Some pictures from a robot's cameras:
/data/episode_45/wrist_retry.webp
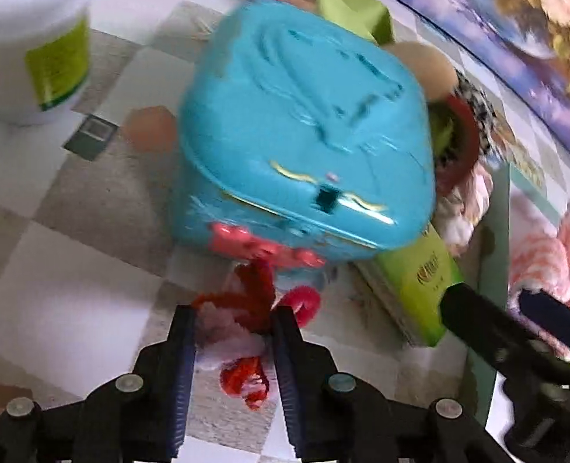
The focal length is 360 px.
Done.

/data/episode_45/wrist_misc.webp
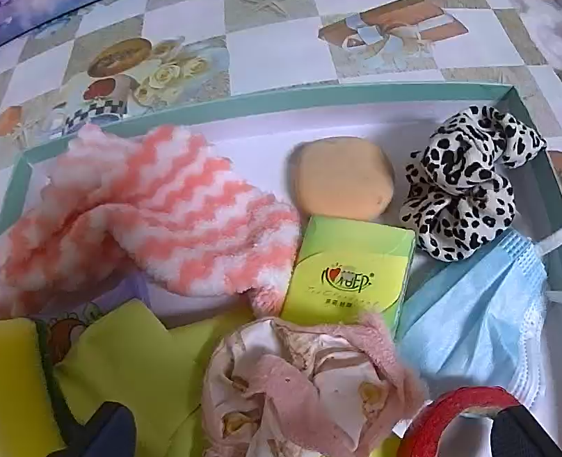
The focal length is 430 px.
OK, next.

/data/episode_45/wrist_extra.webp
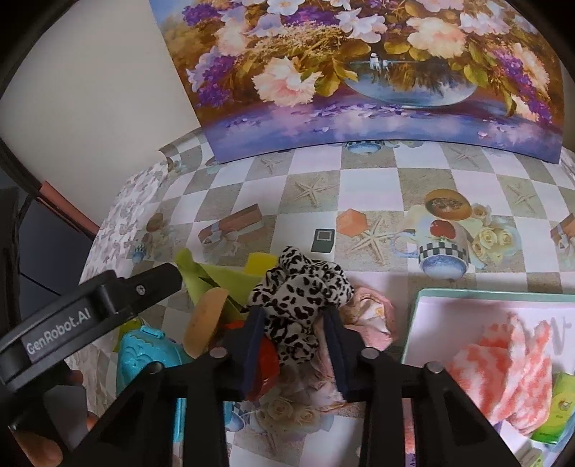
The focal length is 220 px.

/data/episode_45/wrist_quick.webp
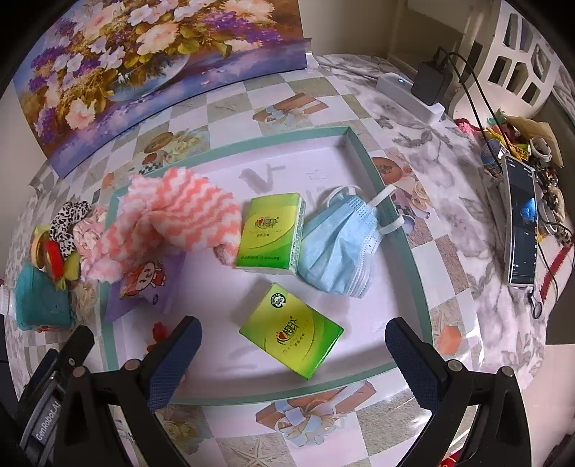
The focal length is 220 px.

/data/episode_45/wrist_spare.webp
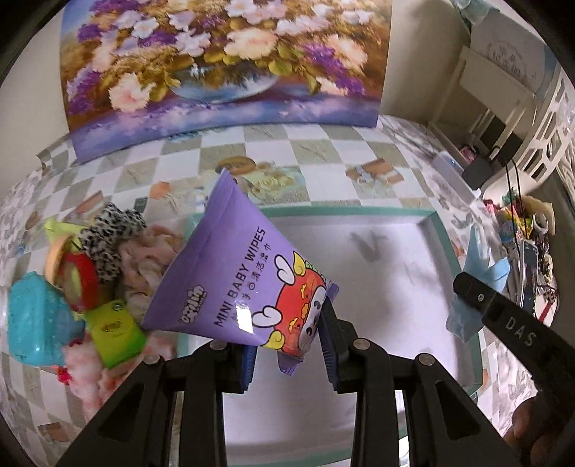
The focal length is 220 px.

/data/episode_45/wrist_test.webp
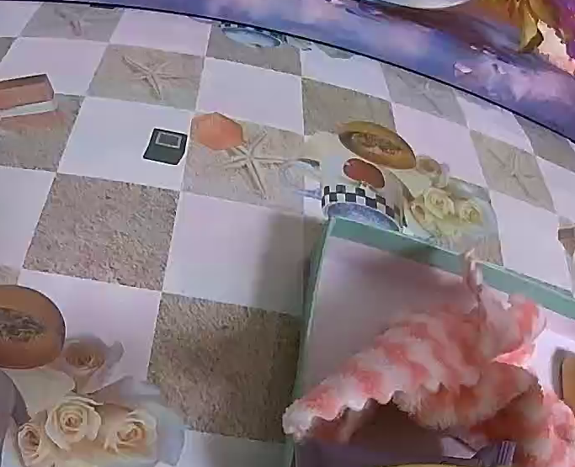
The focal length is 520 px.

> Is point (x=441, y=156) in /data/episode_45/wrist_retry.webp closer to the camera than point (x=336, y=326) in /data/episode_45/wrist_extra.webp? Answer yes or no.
No.
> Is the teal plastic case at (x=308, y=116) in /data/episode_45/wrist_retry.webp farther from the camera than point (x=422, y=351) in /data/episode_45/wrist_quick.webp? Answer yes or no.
Yes.
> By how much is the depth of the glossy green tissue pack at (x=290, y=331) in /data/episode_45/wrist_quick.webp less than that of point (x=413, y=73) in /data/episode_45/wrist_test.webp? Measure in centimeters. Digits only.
25.8
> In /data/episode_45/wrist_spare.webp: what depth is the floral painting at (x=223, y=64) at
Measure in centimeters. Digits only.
23.9
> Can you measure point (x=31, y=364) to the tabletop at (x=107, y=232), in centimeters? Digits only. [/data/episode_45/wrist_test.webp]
7.6
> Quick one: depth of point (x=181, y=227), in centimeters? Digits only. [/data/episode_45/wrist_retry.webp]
13.8
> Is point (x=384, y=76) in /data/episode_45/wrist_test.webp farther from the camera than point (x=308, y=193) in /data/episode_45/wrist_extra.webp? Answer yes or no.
Yes.
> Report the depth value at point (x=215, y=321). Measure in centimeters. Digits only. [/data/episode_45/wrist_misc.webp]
17.8
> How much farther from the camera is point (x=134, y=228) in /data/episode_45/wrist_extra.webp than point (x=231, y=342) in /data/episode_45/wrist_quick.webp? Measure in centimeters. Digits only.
19.9
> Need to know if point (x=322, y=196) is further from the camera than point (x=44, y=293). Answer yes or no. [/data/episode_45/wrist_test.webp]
Yes.
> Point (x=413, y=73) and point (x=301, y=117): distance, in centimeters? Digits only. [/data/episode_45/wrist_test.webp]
14.1
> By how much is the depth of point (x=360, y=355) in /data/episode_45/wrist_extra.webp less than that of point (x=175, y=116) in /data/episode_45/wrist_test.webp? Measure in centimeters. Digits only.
22.4
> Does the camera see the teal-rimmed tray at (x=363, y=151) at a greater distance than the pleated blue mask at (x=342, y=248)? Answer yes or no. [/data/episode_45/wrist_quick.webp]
Yes.
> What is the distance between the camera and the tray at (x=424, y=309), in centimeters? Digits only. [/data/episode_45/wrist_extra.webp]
14.5
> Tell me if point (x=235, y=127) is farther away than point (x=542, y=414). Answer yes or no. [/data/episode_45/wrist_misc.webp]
Yes.
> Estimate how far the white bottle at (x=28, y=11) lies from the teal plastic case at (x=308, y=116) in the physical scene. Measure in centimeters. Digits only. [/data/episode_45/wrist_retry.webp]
10.7
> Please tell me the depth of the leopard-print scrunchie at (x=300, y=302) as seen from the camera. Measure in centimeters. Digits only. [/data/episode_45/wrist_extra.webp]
12.1
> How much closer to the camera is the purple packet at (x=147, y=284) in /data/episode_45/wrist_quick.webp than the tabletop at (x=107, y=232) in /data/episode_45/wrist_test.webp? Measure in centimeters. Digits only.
8.7
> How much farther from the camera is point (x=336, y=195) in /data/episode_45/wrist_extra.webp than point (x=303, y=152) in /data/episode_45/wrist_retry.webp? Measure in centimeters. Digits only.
13.9
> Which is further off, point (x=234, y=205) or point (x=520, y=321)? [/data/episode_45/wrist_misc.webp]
point (x=234, y=205)
